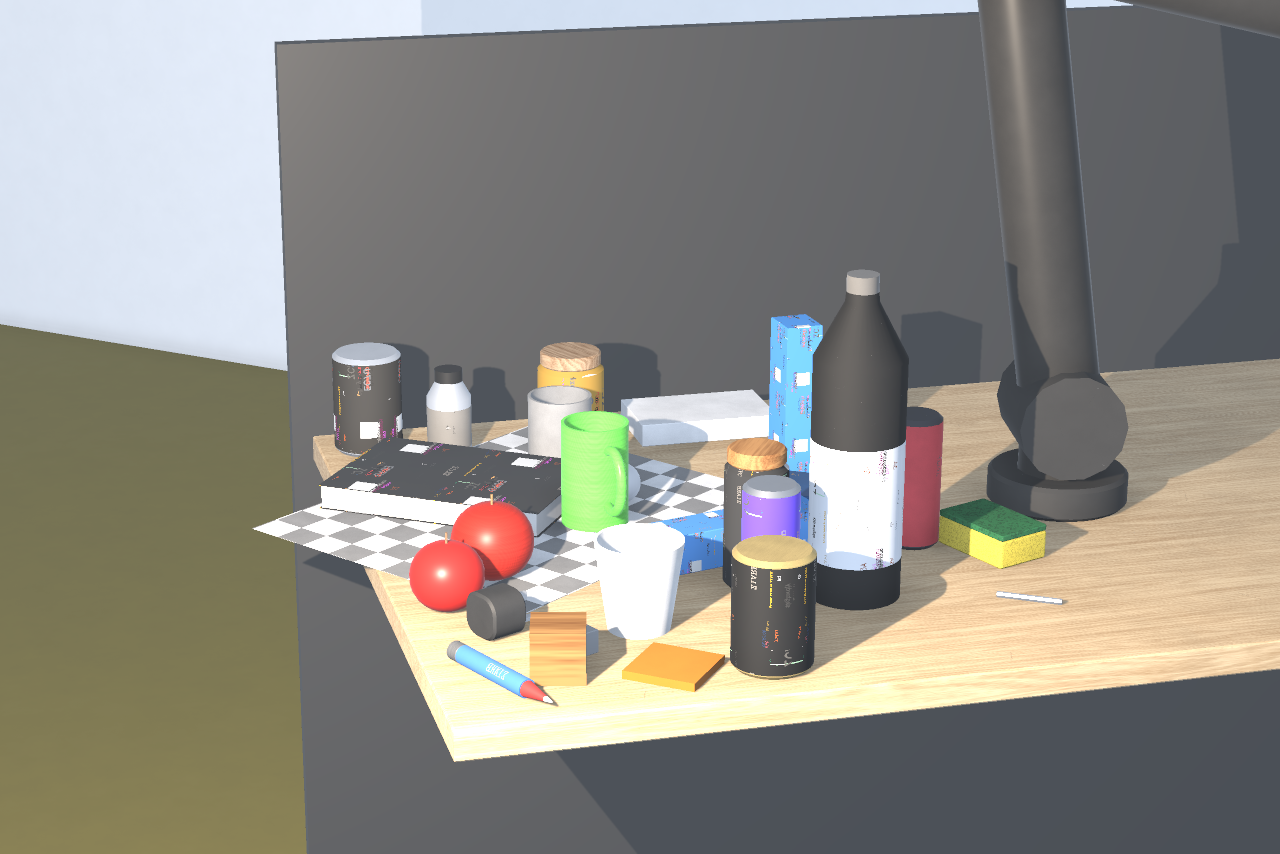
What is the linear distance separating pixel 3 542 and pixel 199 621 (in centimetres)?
55.1

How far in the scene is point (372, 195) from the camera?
9.645 feet

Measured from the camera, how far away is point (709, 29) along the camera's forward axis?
117.46 inches

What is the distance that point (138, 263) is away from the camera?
19.174ft

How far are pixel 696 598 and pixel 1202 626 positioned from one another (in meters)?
0.466

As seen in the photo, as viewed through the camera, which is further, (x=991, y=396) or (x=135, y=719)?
(x=135, y=719)

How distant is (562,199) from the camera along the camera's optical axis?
9.843 ft

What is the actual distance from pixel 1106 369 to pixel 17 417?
9.403ft

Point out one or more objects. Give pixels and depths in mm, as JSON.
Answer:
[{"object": "sponge", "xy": [992, 533], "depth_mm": 2529}, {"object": "cup", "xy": [639, 577], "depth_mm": 2336}]

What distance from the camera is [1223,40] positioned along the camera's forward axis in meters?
3.158

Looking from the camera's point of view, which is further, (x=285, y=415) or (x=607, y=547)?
(x=285, y=415)

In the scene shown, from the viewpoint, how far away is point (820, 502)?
95.16 inches

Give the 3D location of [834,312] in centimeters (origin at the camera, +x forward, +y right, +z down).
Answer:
(313.3, 23.2, -13.7)

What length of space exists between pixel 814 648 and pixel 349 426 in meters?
0.725

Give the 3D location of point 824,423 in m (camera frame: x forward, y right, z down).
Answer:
(2.391, 0.168, -0.003)

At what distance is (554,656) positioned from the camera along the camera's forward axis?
225.8cm

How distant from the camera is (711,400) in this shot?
9.679ft

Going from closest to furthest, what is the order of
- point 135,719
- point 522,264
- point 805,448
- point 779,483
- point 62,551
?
point 779,483 → point 805,448 → point 522,264 → point 135,719 → point 62,551
